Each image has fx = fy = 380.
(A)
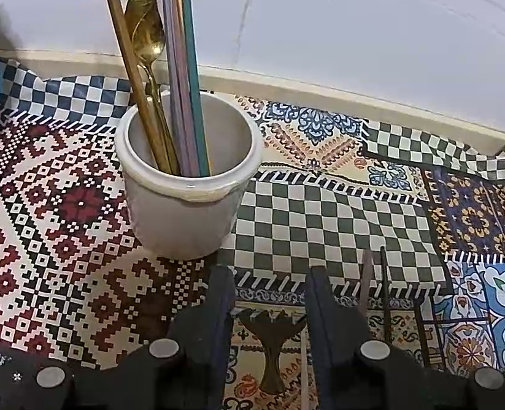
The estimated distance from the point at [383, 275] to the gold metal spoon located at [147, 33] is 10.3 inches.
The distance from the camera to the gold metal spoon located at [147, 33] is 8.6 inches.
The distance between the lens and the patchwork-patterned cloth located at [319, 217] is 12.9 inches.
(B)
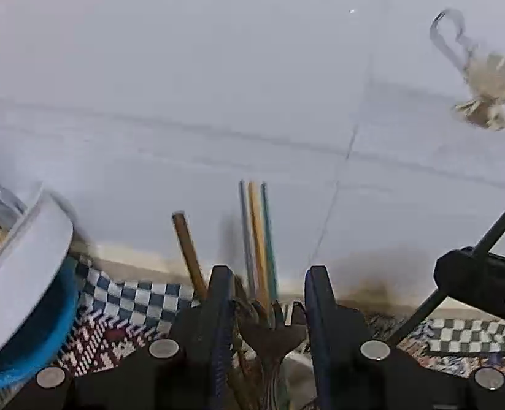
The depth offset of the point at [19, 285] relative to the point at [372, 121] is -2.3 inches.
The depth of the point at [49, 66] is 10.4 inches.
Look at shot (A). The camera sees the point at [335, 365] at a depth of 3.1 inches.
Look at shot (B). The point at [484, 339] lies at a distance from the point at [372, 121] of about 12.6 inches.
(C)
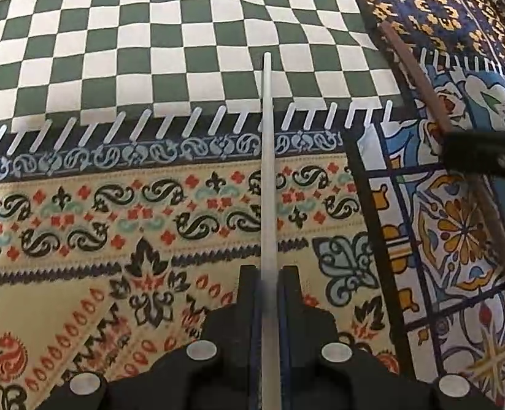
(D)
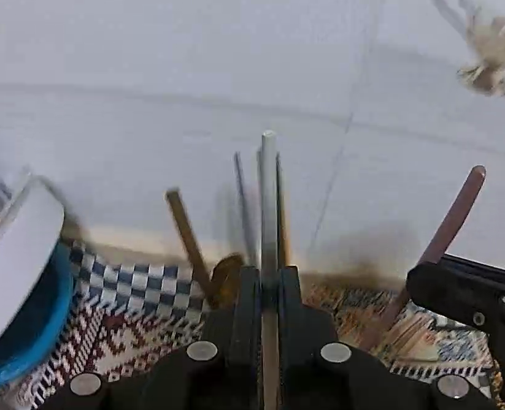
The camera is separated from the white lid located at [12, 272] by 7.9 inches.
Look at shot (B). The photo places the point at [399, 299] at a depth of 15.2 inches.
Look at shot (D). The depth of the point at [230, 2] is 8.6 inches.
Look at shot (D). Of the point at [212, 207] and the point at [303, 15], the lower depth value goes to the point at [303, 15].
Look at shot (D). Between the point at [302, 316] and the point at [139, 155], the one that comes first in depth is the point at [302, 316].
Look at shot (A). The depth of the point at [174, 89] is 9.5 inches.
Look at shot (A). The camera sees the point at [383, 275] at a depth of 12.0 inches.
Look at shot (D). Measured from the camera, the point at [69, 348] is 12.2 inches away.
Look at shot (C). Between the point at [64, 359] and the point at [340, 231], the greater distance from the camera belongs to the point at [340, 231].
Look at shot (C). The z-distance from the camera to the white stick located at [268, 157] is 5.6 inches.
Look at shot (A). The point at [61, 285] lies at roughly 9.5 inches from the camera.
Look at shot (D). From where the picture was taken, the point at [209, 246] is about 14.7 inches away.
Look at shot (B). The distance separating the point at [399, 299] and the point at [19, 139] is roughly 16.9 inches.
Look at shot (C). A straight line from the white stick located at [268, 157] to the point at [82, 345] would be 3.8 inches long.
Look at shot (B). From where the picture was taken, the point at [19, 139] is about 12.3 inches away.
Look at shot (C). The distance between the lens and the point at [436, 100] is 7.0 inches.
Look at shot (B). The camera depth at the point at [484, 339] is 14.9 inches.
